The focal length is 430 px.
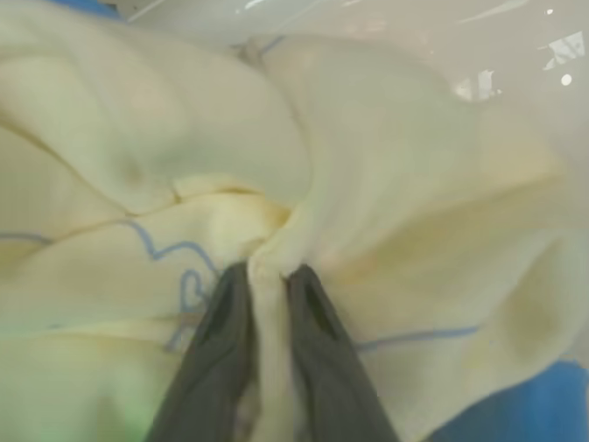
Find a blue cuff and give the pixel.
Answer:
(511, 427)

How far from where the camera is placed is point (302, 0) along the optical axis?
123 mm

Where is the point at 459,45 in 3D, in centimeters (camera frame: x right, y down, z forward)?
(4.6, -4.9, 12.4)

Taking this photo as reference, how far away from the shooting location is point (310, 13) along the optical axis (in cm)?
12.3

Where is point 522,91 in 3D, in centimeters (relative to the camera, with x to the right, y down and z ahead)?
(6.4, -3.7, 12.7)

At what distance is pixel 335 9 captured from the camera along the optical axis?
12.3 centimetres

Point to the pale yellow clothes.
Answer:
(56, 181)

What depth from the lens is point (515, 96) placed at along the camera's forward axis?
0.13 metres

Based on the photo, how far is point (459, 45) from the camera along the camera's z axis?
4.89 inches

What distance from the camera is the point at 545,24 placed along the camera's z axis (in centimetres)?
12.2

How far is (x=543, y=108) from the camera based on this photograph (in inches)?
5.03

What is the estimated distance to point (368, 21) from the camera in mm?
123
